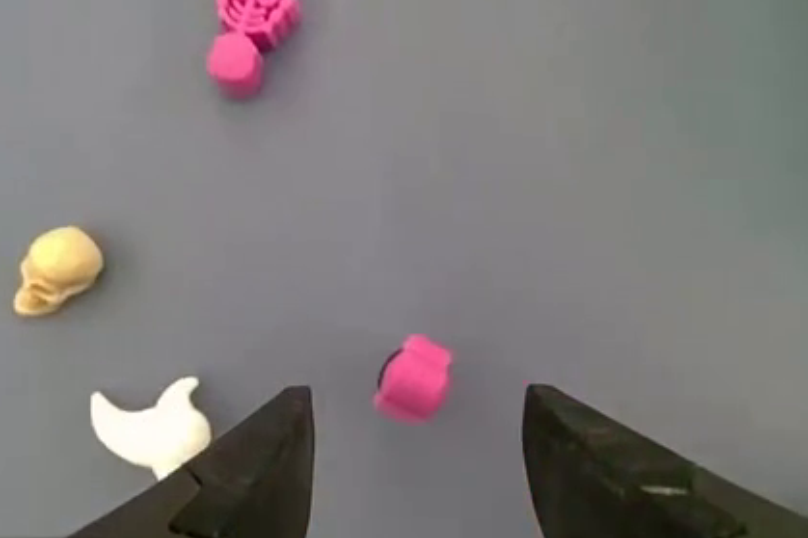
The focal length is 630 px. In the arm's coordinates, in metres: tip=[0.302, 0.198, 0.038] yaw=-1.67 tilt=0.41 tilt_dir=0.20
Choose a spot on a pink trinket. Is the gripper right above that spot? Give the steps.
Pink trinket: pixel (413, 380)
Where the gripper would land: (425, 409)
Gap right in the picture: about -0.002 m
Gap up in the picture: about 0.005 m
Picture right, in the arm's axes = (cos(yaw), sin(yaw)) = (cos(-1.67), sin(-1.67)) = (-0.099, -0.995)
Picture up, in the arm's axes = (-sin(yaw), cos(yaw)) = (0.995, -0.099)
Move = gap right * picture right + gap up * picture up = -0.002 * (-0.099, -0.995) + 0.005 * (0.995, -0.099) = (0.005, 0.001) m
New position = tip + move = (0.302, 0.198) + (0.005, 0.001) = (0.307, 0.199) m
Length of the move = sqrt(0.005^2 + 0.001^2) = 0.005 m
Lined up (within 0.02 m)? 0.005 < 0.02, so yes
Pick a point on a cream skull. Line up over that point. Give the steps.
Cream skull: pixel (56, 270)
Where the gripper would land: (425, 409)
Gap right in the picture: about -0.085 m
Gap up in the picture: about 0.028 m
Picture right, in the arm's axes = (cos(yaw), sin(yaw)) = (cos(-1.67), sin(-1.67)) = (-0.099, -0.995)
Picture up, in the arm's axes = (-sin(yaw), cos(yaw)) = (0.995, -0.099)
Move = gap right * picture right + gap up * picture up = -0.085 * (-0.099, -0.995) + 0.028 * (0.995, -0.099) = (0.036, 0.082) m
New position = tip + move = (0.302, 0.198) + (0.036, 0.082) = (0.338, 0.280) m
Length of the move = sqrt(0.036^2 + 0.082^2) = 0.090 m
Lined up already (within 0.02 m)? 0.090 >= 0.02, so no
